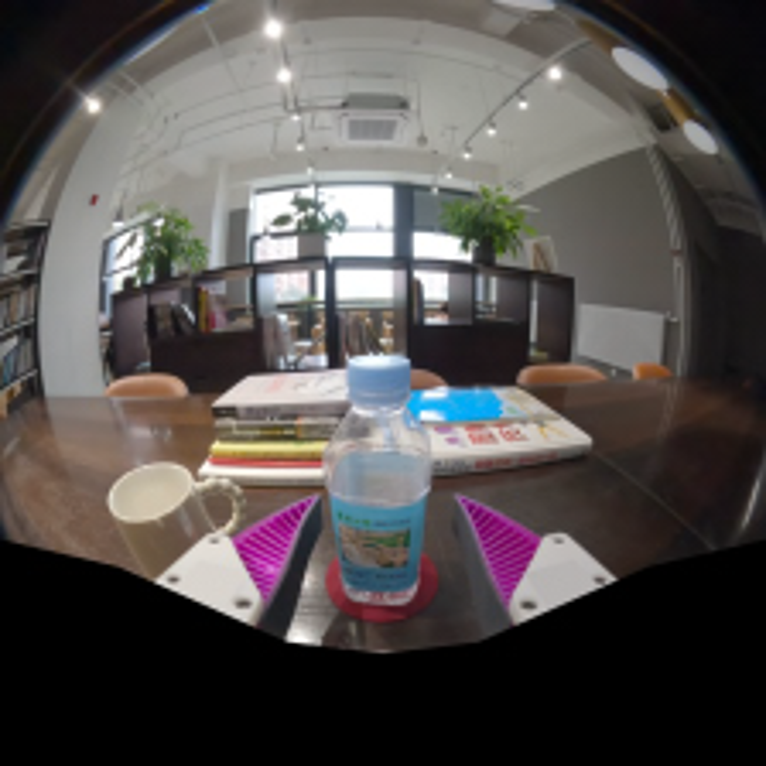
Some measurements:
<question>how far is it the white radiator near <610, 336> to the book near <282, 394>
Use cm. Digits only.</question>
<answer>381.1</answer>
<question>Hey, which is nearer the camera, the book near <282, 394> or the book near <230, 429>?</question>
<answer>book near <230, 429></answer>
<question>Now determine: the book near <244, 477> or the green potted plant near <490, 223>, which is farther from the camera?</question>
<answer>green potted plant</answer>
